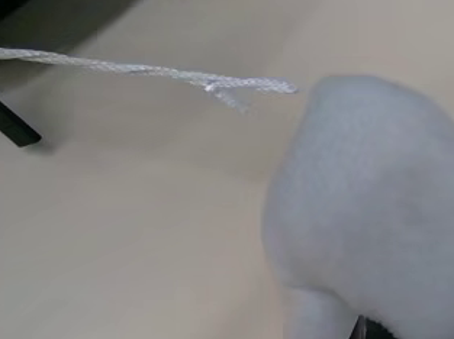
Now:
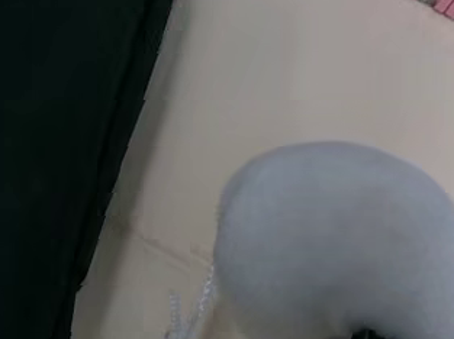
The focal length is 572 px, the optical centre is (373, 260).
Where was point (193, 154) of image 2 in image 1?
out of view
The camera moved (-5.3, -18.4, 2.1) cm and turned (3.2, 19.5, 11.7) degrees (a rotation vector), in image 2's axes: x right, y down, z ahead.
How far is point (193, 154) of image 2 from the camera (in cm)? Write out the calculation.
Match in image 1: out of view, so can't triangulate
Depth ≈ 17.2 cm
